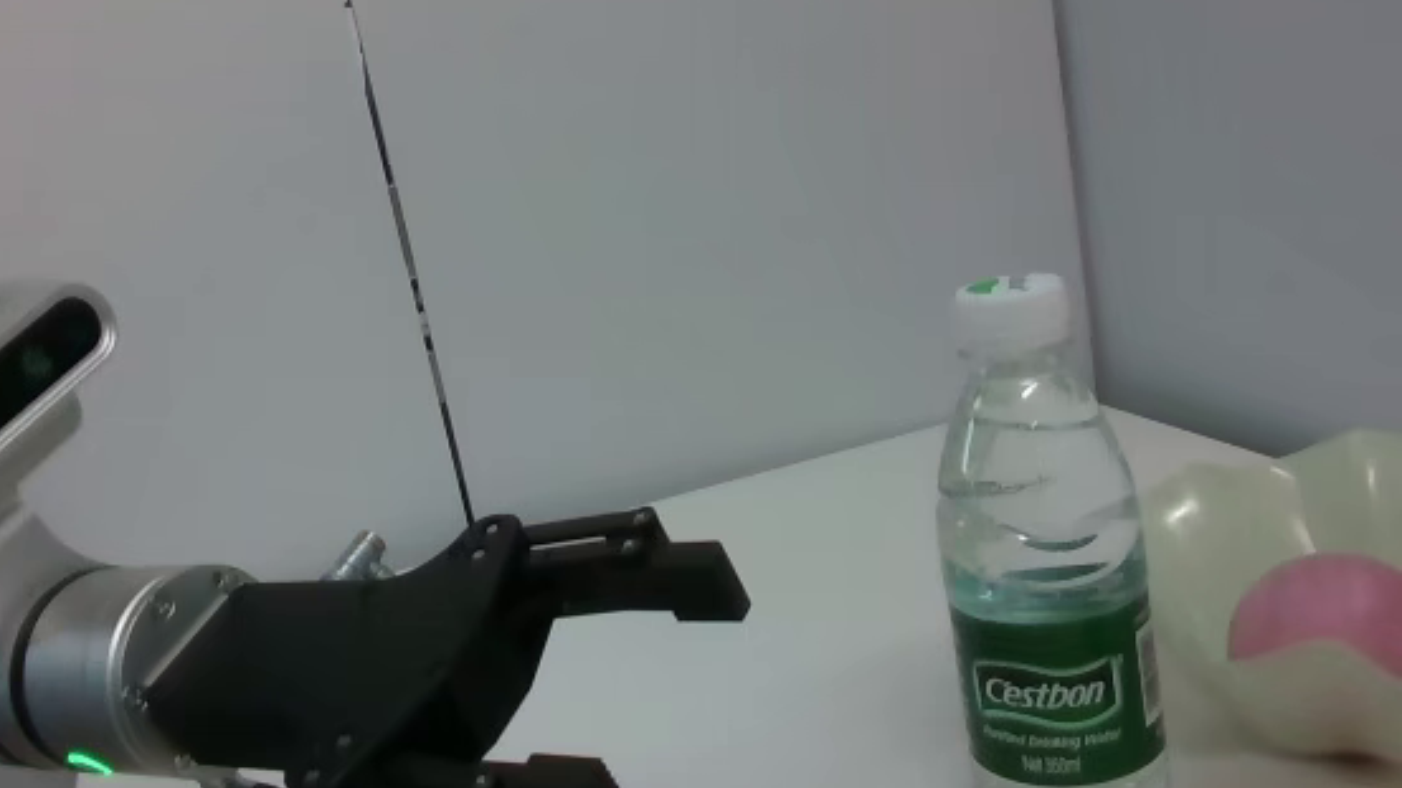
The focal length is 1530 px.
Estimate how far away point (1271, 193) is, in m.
0.763
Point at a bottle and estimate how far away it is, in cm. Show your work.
Location: (1061, 624)
Endpoints: (944, 580), (1145, 557)
Size in the image = sqrt((1145 - 944)**2 + (580 - 557)**2) = 202 px
Physical size ~ 5.8 cm
Distance = focal length * physical size / size in the image = 1530 * 5.8 / 202 = 43.9 cm
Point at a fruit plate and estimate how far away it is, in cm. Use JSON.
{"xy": [1273, 518], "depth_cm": 61.6}
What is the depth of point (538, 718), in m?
0.649
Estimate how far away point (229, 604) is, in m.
0.404
